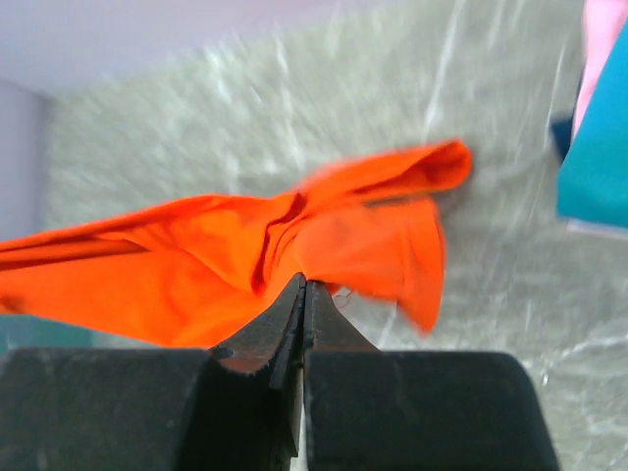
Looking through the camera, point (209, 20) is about 519 millimeters away.
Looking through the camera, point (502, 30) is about 397 millimeters away.
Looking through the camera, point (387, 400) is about 31 millimeters away.
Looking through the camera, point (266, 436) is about 63 millimeters away.
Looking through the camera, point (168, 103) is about 609 millimeters away.
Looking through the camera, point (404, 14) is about 445 millimeters away.
